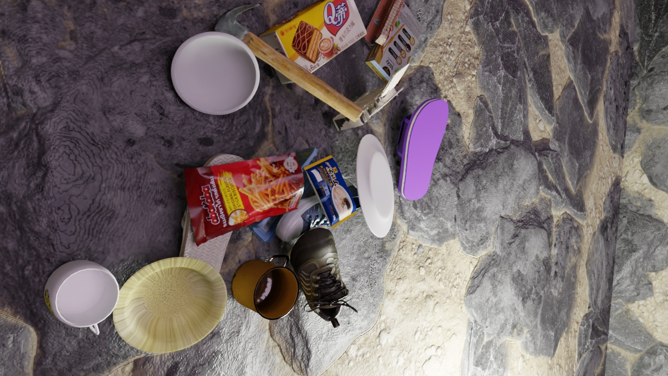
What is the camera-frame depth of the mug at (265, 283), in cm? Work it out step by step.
Edges: (231, 287), (298, 287)
Real span across the view ≈ 13.2 cm
Span in the image = 298 − 231 = 67 px
Focal length ≈ 480 px
Depth = focal length × real span / span in the image = 480 × 13.2 / 67 = 94.6 cm
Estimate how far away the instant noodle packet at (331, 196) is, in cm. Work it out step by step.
Edges: (318, 160), (347, 219)
Real span across the view ≈ 13.4 cm
Span in the image = √((347 − 318)² + (219 − 160)²) = 66 px
Depth = focal length × real span / span in the image = 480 × 13.4 / 66 = 97.5 cm
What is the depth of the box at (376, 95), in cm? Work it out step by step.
Edges: (334, 124), (409, 65)
Real span across the view ≈ 20.9 cm
Span in the image = √((409 − 334)² + (124 − 65)²) = 95 px
Depth = focal length × real span / span in the image = 480 × 20.9 / 95 = 105.6 cm
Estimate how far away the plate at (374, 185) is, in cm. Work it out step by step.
Edges: (367, 134), (382, 237)
Real span across the view ≈ 24.4 cm
Span in the image = √((382 − 367)² + (237 − 134)²) = 104 px
Depth = focal length × real span / span in the image = 480 × 24.4 / 104 = 112.6 cm
